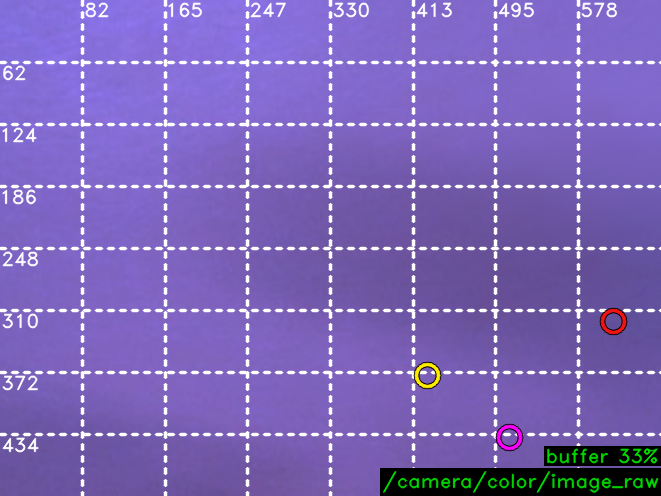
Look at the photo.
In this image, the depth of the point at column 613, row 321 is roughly 17.6 cm.
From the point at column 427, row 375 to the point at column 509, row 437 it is 1.9 cm.
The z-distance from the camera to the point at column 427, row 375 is 18.0 cm.
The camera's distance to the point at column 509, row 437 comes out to 18.1 cm.
